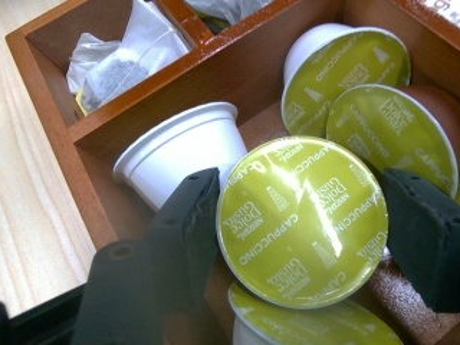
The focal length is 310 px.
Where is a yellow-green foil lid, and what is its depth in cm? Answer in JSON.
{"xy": [302, 222], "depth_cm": 8.2}
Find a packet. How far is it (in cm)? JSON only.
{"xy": [154, 45], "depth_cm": 12.9}
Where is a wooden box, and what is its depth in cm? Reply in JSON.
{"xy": [229, 71], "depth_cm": 12.4}
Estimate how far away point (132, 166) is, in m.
0.105
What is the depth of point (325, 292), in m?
0.080
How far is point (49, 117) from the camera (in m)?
0.110
